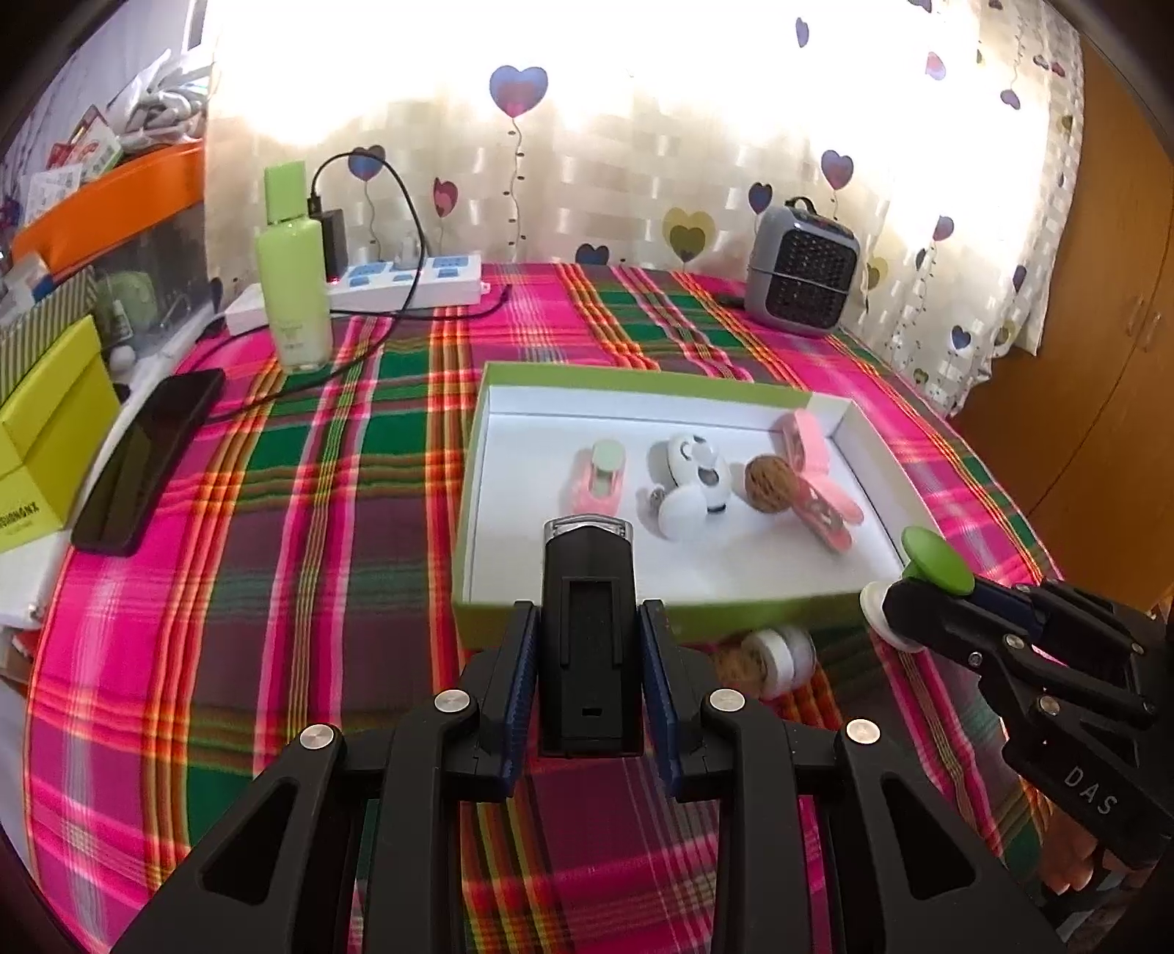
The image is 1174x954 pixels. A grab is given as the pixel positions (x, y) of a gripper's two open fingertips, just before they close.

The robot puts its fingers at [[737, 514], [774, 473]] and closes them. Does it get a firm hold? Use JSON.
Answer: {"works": true}

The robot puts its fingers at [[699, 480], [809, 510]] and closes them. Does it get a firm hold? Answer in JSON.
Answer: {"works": false, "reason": "blocked"}

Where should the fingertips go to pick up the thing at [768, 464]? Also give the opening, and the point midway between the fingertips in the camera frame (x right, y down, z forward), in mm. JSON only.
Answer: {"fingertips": [[741, 454], [772, 545]], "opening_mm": 66, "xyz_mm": [91, -2, 230]}

